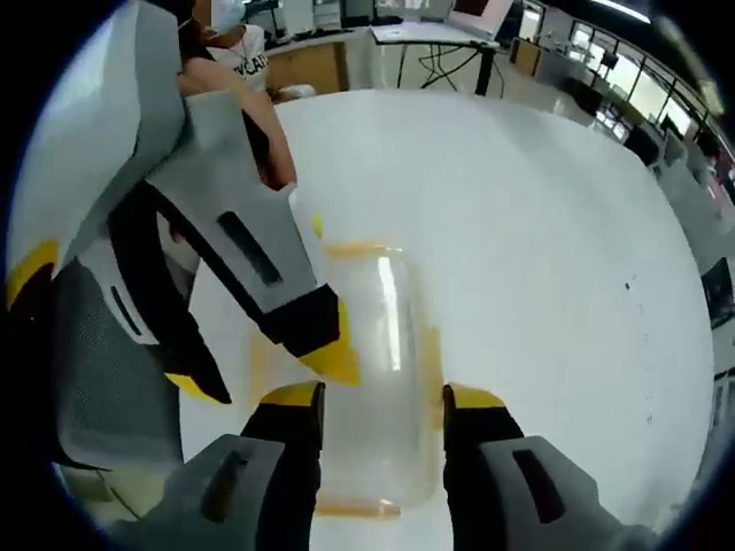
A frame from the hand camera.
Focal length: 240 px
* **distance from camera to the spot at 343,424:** 7.1 inches
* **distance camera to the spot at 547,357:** 7.5 inches
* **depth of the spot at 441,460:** 6.3 inches
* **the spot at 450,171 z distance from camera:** 11.6 inches
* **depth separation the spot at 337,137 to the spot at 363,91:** 3.5 inches
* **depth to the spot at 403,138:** 13.0 inches
